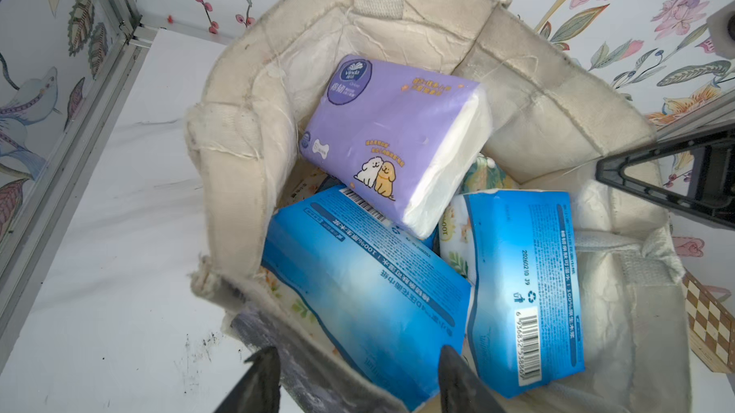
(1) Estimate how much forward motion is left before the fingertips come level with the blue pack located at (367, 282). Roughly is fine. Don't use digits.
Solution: Fifty-six millimetres
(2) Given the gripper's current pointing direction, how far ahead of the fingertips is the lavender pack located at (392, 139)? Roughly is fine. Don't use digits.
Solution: One hundred fifteen millimetres
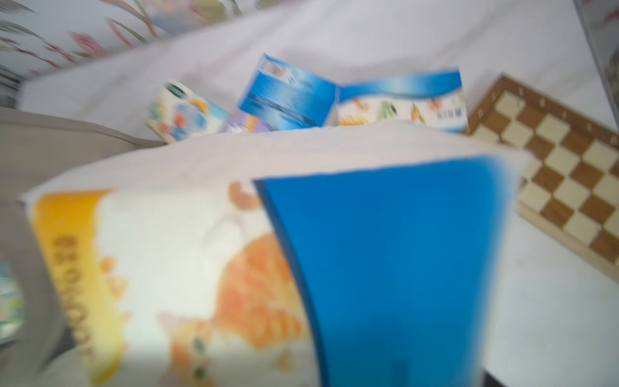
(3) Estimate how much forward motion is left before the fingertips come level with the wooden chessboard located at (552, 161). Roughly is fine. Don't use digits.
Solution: One hundred seventy-five millimetres
